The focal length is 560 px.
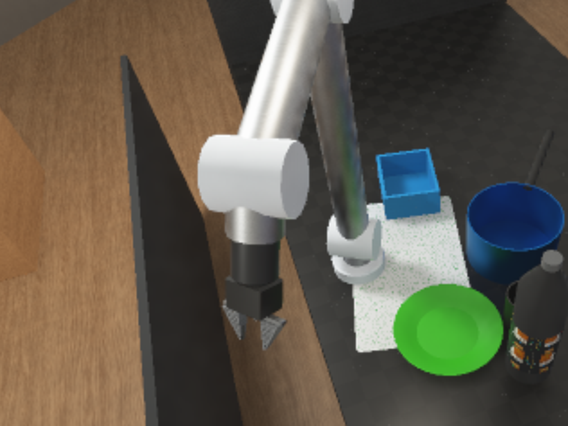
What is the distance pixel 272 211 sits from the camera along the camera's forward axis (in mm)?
638

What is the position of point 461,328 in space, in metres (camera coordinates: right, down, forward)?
(0.351, 0.229, 1.059)

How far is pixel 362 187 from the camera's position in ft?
3.50

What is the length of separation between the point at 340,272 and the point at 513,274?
0.37m

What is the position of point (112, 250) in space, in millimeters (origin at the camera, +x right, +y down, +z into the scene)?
(-654, 159, 2370)

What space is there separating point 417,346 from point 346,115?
1.506ft

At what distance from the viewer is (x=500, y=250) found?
3.435 feet

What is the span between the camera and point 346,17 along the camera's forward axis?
837 millimetres

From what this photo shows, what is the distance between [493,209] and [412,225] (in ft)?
0.63

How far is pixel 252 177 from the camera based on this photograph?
2.049ft

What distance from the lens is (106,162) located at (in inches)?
110.40

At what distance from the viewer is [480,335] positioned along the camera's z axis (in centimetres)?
103.5

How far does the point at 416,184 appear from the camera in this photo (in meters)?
1.39

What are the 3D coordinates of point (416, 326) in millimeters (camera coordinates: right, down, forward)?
(265, 228, 1086)

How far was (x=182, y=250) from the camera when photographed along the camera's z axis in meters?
1.70
